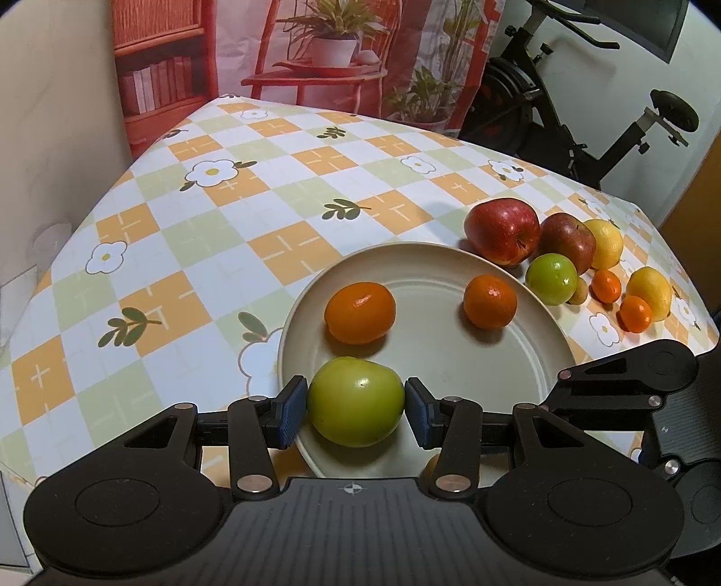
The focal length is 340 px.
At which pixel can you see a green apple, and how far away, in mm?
(552, 278), 240 mm

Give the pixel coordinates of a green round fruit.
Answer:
(356, 401)

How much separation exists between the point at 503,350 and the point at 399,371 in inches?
3.26

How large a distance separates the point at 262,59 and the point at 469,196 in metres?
0.614

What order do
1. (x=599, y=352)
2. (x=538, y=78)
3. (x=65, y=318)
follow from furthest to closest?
1. (x=538, y=78)
2. (x=599, y=352)
3. (x=65, y=318)

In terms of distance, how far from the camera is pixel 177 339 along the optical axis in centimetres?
19.4

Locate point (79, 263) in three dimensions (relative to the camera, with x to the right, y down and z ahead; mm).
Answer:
(-232, -36, 214)

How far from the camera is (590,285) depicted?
30.2 cm

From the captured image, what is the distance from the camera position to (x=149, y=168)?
0.304 m

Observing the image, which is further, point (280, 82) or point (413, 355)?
point (280, 82)

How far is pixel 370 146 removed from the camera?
39.3 centimetres

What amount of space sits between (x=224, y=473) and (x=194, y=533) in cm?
12.8

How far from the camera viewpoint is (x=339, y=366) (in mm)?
150

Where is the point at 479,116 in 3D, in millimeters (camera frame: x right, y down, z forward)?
(545, -820, 1229)

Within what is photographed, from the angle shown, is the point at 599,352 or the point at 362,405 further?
the point at 599,352

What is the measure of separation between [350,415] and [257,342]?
9.1cm

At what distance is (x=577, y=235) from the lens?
257 millimetres

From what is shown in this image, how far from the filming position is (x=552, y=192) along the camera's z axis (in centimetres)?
42.5

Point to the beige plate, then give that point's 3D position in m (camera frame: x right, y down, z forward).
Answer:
[406, 253], at (0.038, -0.038, 0.241)

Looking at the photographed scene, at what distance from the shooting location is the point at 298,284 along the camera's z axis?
0.781ft
